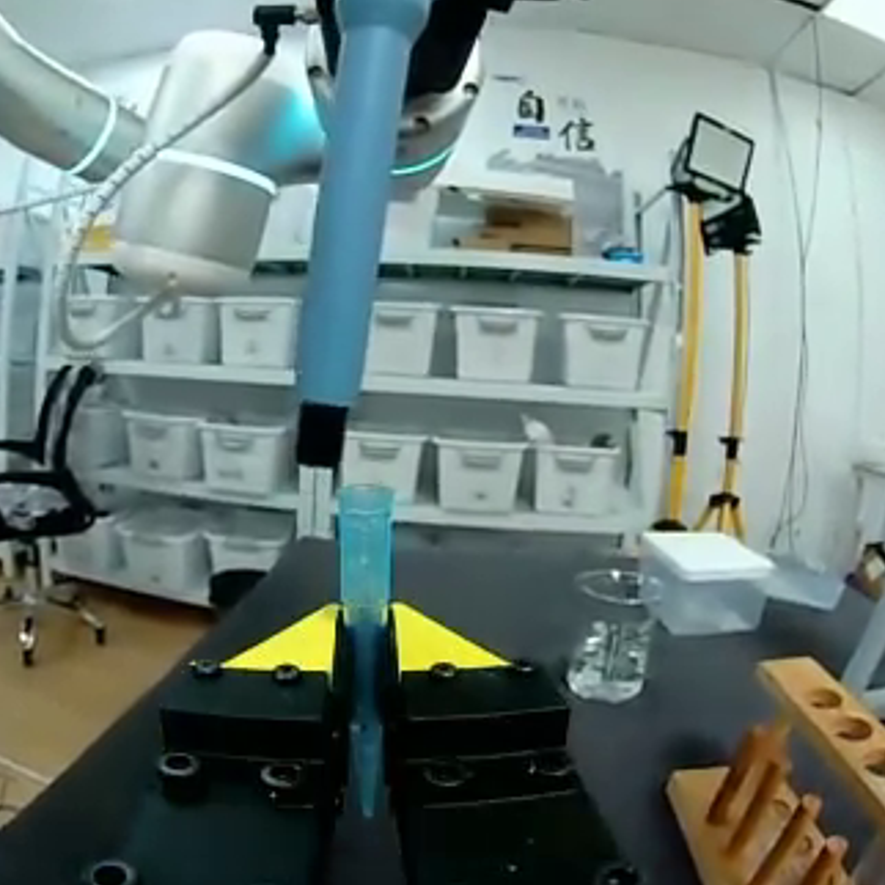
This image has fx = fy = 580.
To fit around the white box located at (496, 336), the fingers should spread 0.25 m.
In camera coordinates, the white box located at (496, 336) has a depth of 1.80 m.
